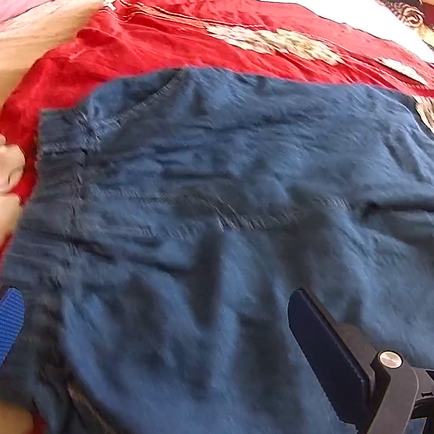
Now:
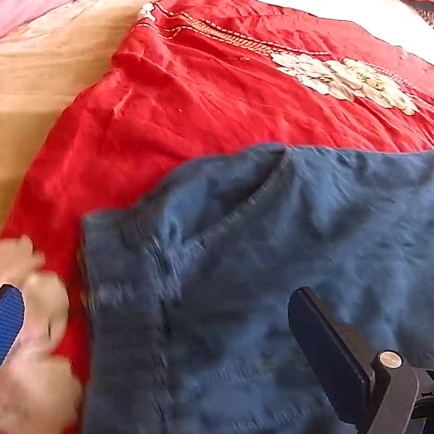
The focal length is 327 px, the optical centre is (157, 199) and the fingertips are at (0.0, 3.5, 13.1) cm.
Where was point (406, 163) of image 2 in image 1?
[309, 86]
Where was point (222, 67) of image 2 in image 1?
[160, 34]
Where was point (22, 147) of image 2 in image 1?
[3, 90]
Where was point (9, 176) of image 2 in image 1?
out of view
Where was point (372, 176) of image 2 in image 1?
[271, 91]
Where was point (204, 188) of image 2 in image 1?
[121, 89]
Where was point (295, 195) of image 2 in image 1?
[190, 91]
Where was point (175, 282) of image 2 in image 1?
[96, 141]
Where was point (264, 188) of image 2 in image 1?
[166, 88]
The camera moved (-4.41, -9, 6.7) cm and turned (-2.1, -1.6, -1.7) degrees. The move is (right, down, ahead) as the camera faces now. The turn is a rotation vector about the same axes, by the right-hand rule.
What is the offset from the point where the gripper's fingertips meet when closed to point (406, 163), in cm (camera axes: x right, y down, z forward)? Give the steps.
In image 1: (309, 86)
Lens distortion: too large to triangulate
Estimated depth ≈ 21.3 cm
Right of the camera ≈ 20.7 cm
Down from the camera ≈ -3.0 cm
Offset = (right, down, depth) - fingertips = (20.7, -3.0, 21.3) - (0.0, 3.5, 13.1) = (20.7, -6.5, 8.2) cm
Between the fingers? no
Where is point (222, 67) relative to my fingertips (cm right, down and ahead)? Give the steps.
In image 1: (160, 34)
Lens distortion: too large to triangulate
Estimated depth ≈ 29.5 cm
Right of the camera ≈ 6.4 cm
Down from the camera ≈ -12.8 cm
Offset = (right, down, depth) - fingertips = (6.4, -12.8, 29.5) - (0.0, 3.5, 13.1) = (6.4, -16.3, 16.4) cm
Between the fingers? no
